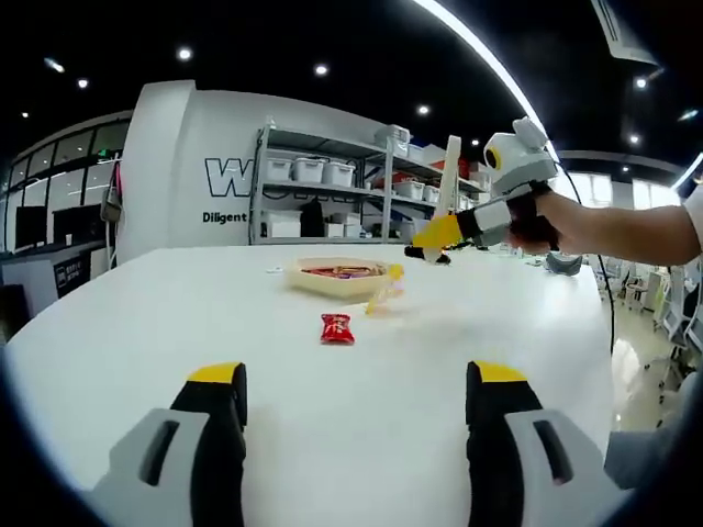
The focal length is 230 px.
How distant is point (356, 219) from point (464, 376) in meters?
2.728

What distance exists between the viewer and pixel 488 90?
2.170m

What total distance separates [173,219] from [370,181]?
2.611 metres

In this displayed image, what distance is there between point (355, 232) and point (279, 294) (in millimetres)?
2512

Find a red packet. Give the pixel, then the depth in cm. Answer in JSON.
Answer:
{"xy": [337, 327], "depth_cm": 22.2}

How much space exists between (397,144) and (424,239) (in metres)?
2.962

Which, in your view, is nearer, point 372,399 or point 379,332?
point 372,399

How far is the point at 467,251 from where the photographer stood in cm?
117.5

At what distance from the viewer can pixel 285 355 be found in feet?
0.598

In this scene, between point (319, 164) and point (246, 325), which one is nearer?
point (246, 325)

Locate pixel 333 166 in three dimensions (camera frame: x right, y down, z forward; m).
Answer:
(-0.236, -0.994, 2.268)

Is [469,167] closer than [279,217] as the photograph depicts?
No

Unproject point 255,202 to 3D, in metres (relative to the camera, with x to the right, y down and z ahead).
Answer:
(-0.951, -0.558, 1.995)

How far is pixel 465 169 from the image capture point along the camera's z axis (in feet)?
14.154

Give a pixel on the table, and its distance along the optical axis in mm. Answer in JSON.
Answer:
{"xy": [165, 318], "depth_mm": 201}

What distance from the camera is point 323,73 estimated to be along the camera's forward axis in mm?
2161

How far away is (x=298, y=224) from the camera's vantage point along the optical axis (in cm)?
235.1

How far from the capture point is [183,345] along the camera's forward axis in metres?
0.163

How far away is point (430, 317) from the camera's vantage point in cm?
28.3

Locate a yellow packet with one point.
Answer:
(379, 293)
